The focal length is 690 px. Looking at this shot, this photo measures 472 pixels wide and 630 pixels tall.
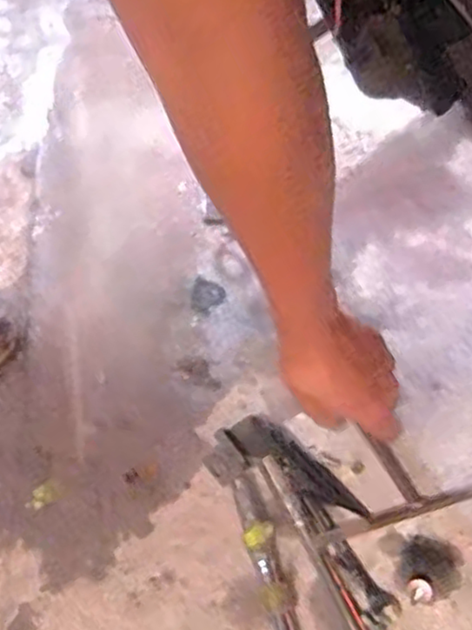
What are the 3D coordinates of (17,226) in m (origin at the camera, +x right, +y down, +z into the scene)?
(-0.242, -0.096, 0.774)

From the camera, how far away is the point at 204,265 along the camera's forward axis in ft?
2.42

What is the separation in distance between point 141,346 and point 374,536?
271 mm

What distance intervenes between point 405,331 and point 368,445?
16.3 centimetres

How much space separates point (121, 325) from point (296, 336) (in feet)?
0.79

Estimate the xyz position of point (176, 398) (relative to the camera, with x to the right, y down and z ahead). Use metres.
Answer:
(-0.052, 0.073, 0.595)

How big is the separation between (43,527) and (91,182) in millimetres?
487

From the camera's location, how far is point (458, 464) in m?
0.58

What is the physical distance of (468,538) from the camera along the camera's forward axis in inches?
20.91

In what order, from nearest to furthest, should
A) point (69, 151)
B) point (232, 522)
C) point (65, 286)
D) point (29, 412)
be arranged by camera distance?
point (232, 522), point (29, 412), point (65, 286), point (69, 151)

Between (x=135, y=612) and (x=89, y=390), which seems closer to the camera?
(x=135, y=612)

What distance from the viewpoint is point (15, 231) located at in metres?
0.77

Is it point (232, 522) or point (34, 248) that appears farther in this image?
point (34, 248)

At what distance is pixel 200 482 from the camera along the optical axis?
0.54 meters

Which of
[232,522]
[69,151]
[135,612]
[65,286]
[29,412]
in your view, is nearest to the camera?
[135,612]

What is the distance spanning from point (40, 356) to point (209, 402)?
0.530ft

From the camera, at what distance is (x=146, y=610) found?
45.7 cm

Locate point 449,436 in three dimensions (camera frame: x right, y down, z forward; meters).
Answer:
(0.186, 0.106, 0.600)

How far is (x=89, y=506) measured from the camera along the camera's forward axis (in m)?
0.51

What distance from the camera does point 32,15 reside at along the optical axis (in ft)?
3.81

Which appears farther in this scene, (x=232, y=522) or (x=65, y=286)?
(x=65, y=286)

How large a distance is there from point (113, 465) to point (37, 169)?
46.1 cm

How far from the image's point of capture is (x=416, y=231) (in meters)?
0.84
